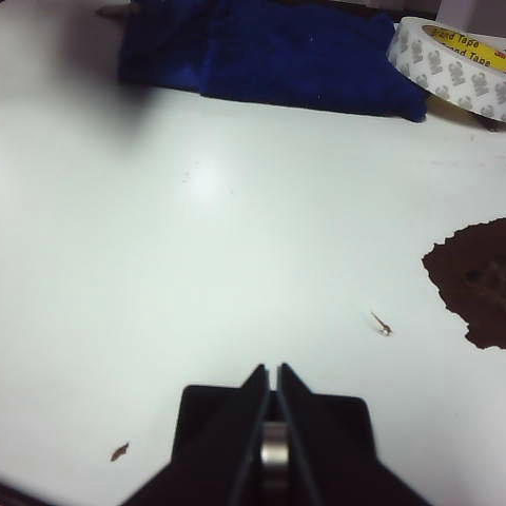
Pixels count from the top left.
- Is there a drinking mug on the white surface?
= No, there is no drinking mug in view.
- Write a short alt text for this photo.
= A dark gripper points over a white surface with a blue cloth, a roll of tape and a ragged-edged brown piece around it.
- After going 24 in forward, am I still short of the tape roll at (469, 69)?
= No.
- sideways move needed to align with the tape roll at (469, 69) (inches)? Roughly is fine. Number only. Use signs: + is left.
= -5
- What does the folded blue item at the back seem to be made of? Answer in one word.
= Fabric
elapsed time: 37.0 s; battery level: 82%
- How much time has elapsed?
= The elapsed time is 37.0 s.
